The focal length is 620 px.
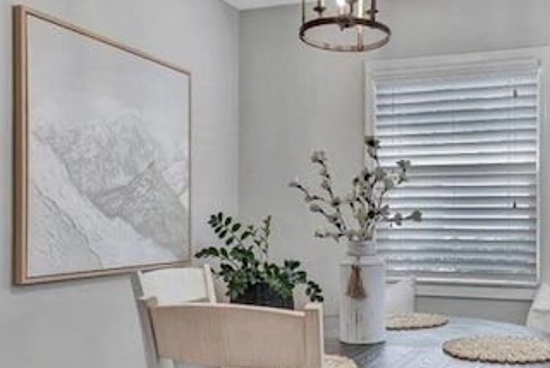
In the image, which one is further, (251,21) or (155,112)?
(251,21)

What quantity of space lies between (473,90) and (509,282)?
3.45ft

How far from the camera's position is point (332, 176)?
12.0ft

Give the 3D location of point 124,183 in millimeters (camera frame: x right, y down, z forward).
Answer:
(-659, 3, 2963)

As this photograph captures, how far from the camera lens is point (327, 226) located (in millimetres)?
3652

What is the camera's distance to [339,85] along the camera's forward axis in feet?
12.0

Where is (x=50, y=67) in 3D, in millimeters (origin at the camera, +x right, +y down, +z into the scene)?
(-847, -441, 2625)

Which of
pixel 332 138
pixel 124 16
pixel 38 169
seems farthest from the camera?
pixel 332 138

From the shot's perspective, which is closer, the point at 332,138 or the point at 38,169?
the point at 38,169

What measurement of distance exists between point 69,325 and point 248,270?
0.86m

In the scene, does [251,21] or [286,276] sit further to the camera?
[251,21]

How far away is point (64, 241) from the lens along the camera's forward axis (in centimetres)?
265

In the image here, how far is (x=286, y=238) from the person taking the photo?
12.4ft

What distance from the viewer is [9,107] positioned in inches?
97.5

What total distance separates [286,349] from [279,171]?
268 centimetres

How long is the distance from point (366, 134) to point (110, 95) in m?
1.36

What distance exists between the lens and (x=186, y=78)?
346 centimetres

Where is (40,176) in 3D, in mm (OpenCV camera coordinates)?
(-872, -22, 2558)

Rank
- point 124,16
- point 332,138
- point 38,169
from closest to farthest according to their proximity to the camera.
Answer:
1. point 38,169
2. point 124,16
3. point 332,138

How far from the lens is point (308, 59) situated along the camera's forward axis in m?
3.76

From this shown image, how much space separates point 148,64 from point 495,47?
5.80 ft

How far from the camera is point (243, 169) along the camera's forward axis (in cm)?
395

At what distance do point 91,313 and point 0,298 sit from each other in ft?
1.51
